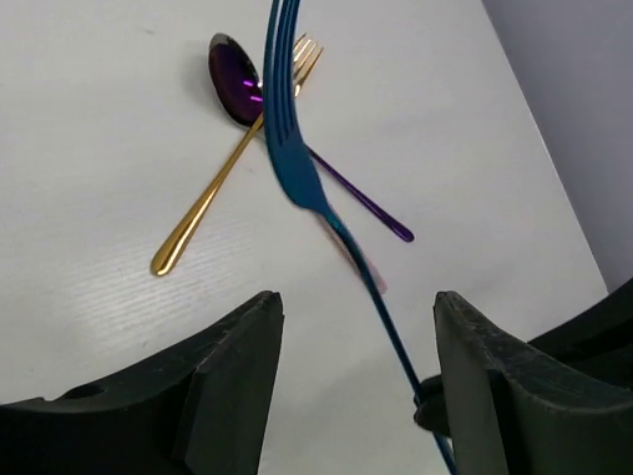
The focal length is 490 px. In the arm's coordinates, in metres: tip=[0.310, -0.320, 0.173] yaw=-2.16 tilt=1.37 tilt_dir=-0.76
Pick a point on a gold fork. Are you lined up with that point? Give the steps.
Gold fork: at (304, 57)
Spot straight below the gripper: (177, 371)
Error right in the image ~ 0.055 m
Error up in the image ~ 0.250 m
Image right, in the arm's axes = (cos(yaw), sin(yaw)) = (cos(-2.16), sin(-2.16)) = (-0.556, -0.831)
Image up, in the arm's axes = (-sin(yaw), cos(yaw)) = (0.831, -0.556)
Move = error right * image right + error up * image up = 0.055 * (-0.556, -0.831) + 0.250 * (0.831, -0.556) = (0.177, -0.185) m
Target = tip + move = (0.310, -0.320) + (0.177, -0.185) = (0.487, -0.505) m
Length of the move = sqrt(0.177**2 + (-0.185)**2) = 0.256 m
Lined up (within 0.02 m)? 0.256 >= 0.02, so no
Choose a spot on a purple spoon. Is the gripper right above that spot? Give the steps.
Purple spoon: at (232, 71)
Spot straight below the gripper: (177, 371)
Error right in the image ~ -0.005 m, ignoring height (the point only appears right of the landing spot because of the viewpoint)
Error up in the image ~ 0.187 m
Image right, in the arm's axes = (cos(yaw), sin(yaw)) = (cos(-2.16), sin(-2.16)) = (-0.556, -0.831)
Image up, in the arm's axes = (-sin(yaw), cos(yaw)) = (0.831, -0.556)
Move = error right * image right + error up * image up = -0.005 * (-0.556, -0.831) + 0.187 * (0.831, -0.556) = (0.158, -0.100) m
Target = tip + move = (0.310, -0.320) + (0.158, -0.100) = (0.468, -0.420) m
Length of the move = sqrt(0.158**2 + (-0.100)**2) = 0.187 m
Lined up (within 0.02 m)? 0.187 >= 0.02, so no
